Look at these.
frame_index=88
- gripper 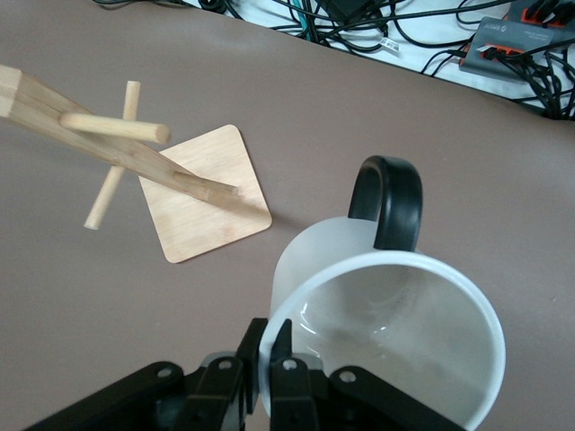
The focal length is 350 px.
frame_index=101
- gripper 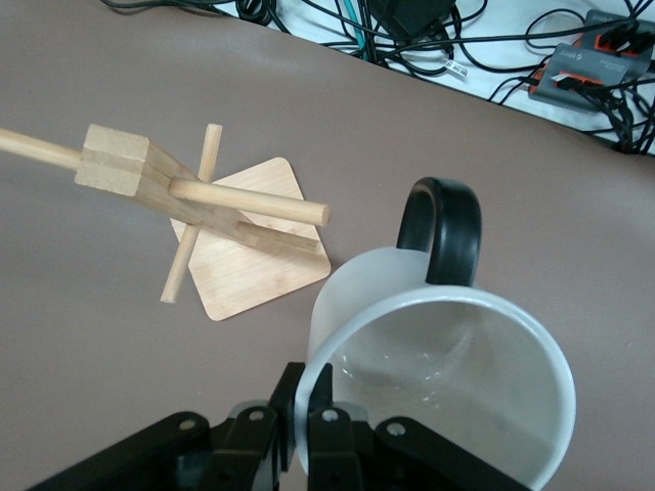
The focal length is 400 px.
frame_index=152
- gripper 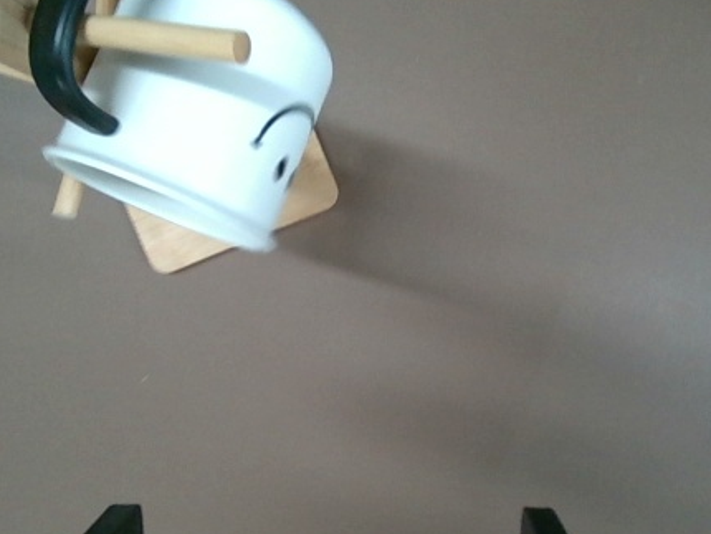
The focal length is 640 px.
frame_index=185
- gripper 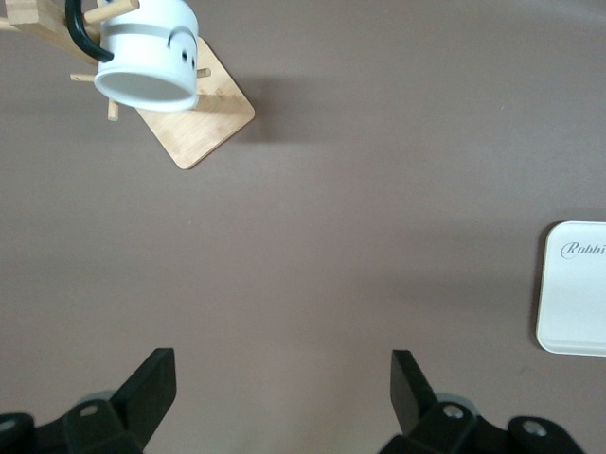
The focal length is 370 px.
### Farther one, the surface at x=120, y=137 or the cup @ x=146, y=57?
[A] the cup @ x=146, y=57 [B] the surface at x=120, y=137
[B] the surface at x=120, y=137

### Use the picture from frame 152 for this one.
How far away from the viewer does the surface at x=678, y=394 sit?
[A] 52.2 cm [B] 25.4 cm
[A] 52.2 cm

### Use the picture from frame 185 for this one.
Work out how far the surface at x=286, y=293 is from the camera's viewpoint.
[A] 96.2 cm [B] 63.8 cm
[B] 63.8 cm

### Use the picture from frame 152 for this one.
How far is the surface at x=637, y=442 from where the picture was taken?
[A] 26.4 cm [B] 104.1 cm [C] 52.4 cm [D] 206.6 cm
[C] 52.4 cm

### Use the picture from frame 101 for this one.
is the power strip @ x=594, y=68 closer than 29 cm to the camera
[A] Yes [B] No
[B] No

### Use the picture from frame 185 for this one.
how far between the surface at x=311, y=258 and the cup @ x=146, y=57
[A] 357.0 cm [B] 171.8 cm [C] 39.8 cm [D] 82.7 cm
[C] 39.8 cm

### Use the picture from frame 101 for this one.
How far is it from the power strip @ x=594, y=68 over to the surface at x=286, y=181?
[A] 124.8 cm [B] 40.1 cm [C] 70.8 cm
[B] 40.1 cm

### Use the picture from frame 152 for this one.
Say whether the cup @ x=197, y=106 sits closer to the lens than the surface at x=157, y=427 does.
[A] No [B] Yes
[B] Yes

